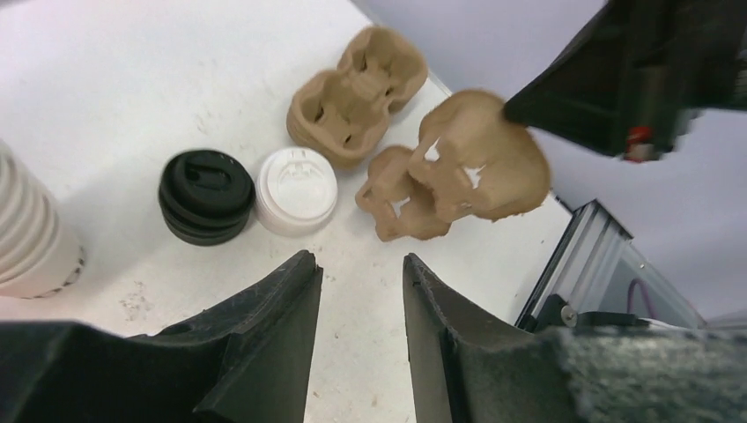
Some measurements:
Query: During a left-to-right gripper sweep in the camera's view, is the white lid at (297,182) reached after or before the gripper's present spot?
[A] before
[B] after
Result: A
Query: If the image is covered over from the bottom upward, is the white lid hidden before the brown pulp cup carrier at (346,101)?
[A] yes
[B] no
Result: A
Query: Reading the image from its top edge downward, does the brown pulp cup carrier come after the white lid?
[A] no
[B] yes
Result: A
